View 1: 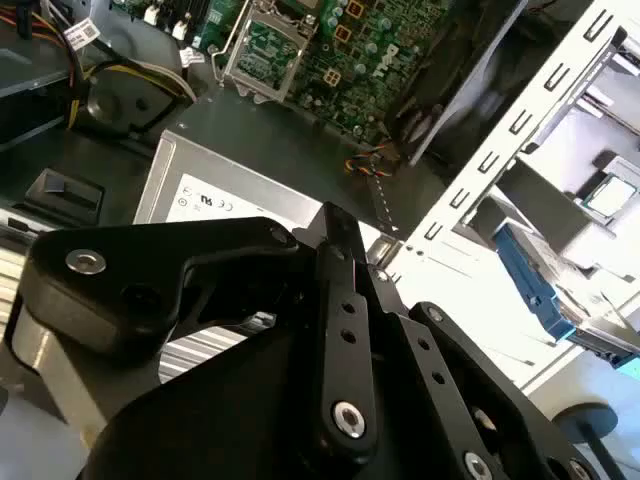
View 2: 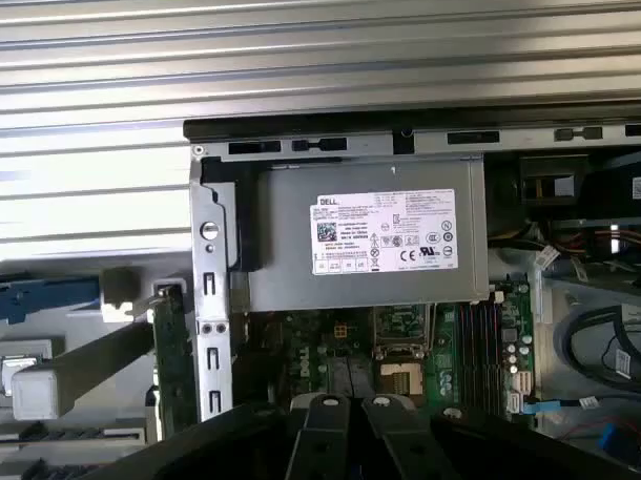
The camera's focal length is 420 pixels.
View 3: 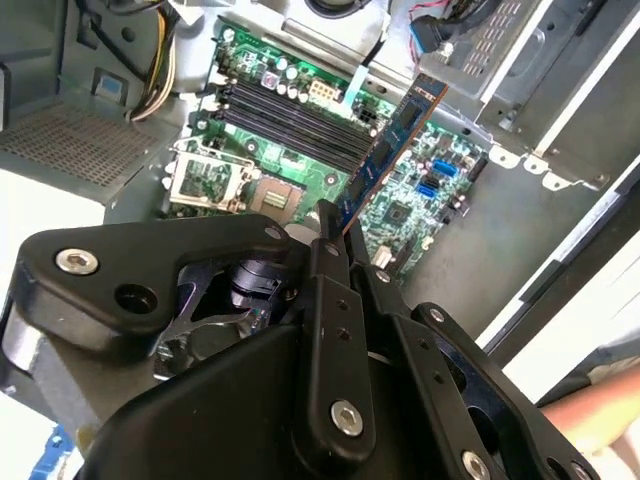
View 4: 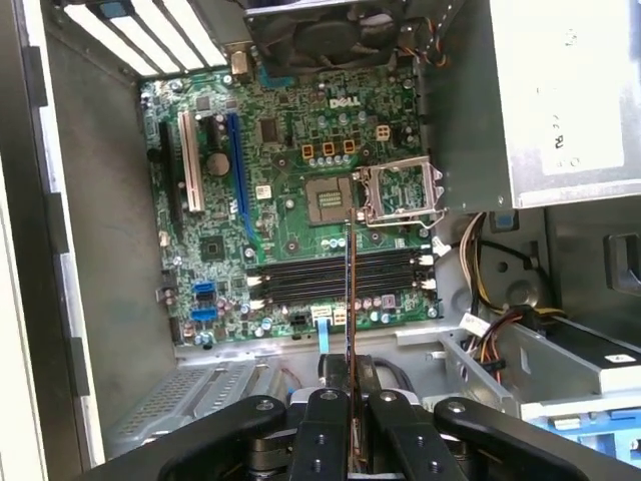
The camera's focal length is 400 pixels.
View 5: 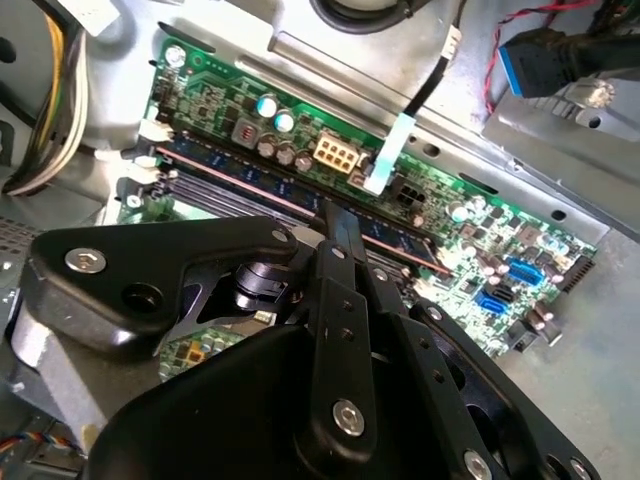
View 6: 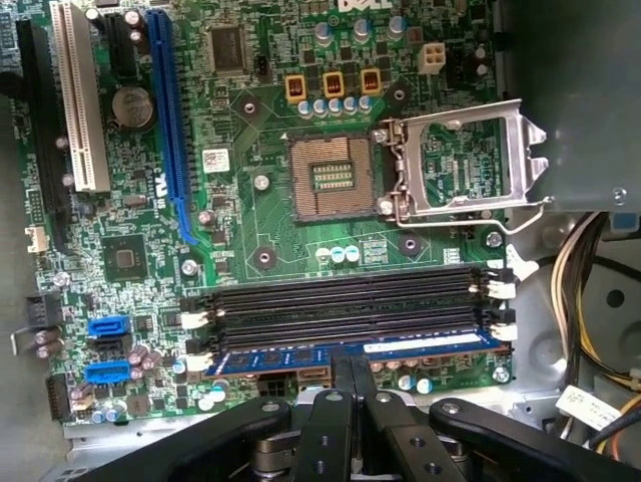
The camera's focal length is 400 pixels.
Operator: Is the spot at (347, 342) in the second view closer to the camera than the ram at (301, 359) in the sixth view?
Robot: nope
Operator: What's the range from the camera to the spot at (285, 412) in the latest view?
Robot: 10.6 cm
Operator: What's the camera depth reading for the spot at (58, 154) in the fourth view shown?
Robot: 20.6 cm
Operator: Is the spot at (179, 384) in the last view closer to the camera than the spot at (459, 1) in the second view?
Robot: yep
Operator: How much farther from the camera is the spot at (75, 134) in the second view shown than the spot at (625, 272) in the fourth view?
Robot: 16.6 cm
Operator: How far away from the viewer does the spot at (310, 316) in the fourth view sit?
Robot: 35.9 cm
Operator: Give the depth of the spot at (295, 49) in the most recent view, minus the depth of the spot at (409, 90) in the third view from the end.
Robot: -15.3 cm
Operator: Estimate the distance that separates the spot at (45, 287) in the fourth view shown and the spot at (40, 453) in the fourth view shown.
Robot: 9.0 cm
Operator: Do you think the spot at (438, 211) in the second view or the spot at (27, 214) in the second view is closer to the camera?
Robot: the spot at (438, 211) in the second view
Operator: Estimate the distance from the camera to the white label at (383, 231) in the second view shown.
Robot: 22.3 cm
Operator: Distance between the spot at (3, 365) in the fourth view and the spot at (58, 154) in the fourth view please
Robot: 12.5 cm
